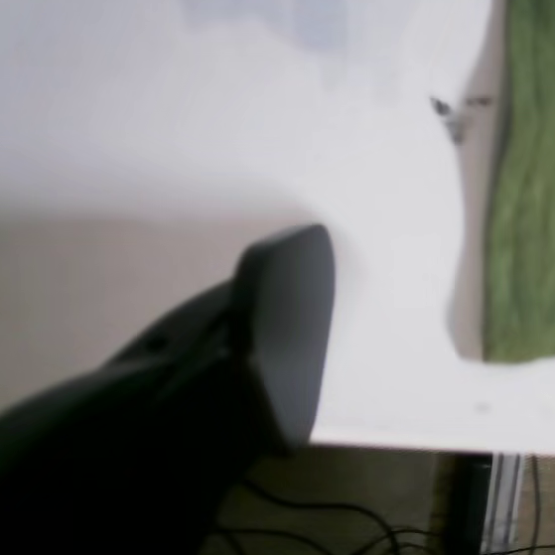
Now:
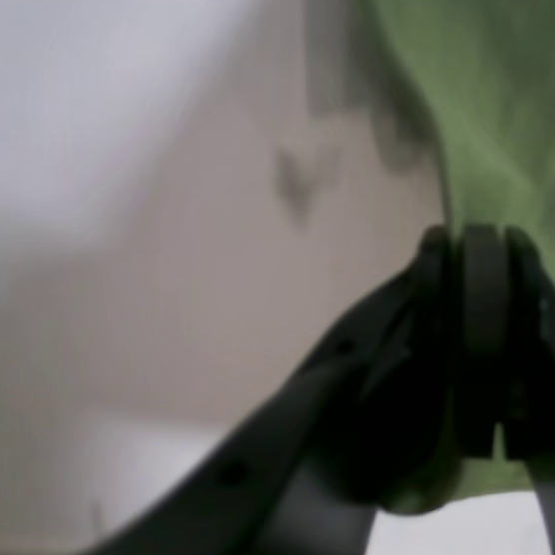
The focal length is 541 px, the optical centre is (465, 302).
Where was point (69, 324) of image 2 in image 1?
[254, 228]
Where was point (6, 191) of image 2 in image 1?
[189, 98]
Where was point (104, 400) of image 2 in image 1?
hidden
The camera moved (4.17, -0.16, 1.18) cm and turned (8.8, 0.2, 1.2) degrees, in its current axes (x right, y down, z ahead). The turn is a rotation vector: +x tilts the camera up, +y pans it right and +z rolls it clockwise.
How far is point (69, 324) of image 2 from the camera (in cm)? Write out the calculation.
Match in image 1: (254, 228)
Lens distortion: small
Without the rotation = (254, 228) rotated by (-8.8, -0.2, -1.2) degrees = (253, 316)
Shift in x = 253 - 69 = 184 px
Pixels from centre = 253 - 465 = -212 px
Depth = (focal length · move right - pixels from centre · move ahead) / shift = (541 · 4.17 - (-212) · 1.18) / 184 = (2255.97 - (-250.16)) / 184 = 2506.13 / 184 = 13.6 cm
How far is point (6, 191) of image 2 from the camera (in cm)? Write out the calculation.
Match in image 1: (189, 98)
Lens distortion: too large to triangulate
Depth ≈ 13.3 cm
